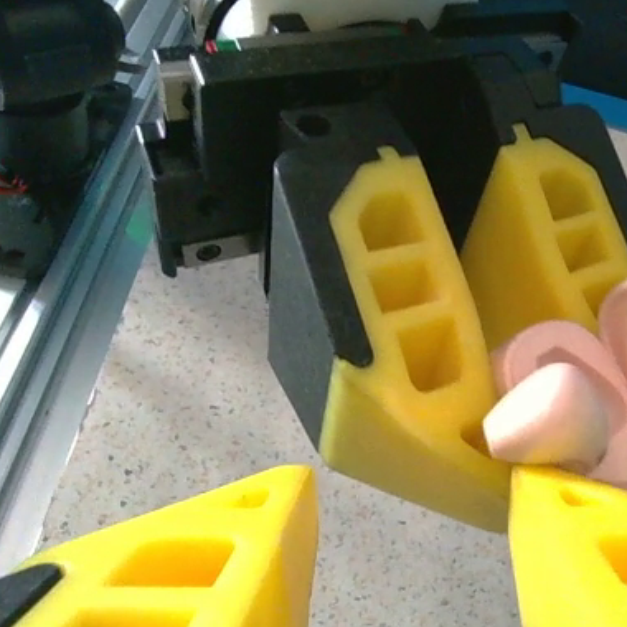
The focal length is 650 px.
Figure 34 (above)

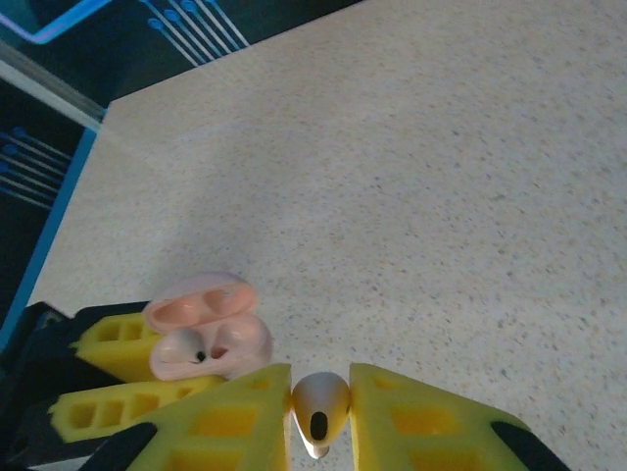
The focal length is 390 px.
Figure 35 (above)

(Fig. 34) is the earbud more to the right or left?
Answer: right
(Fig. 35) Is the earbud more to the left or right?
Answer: left
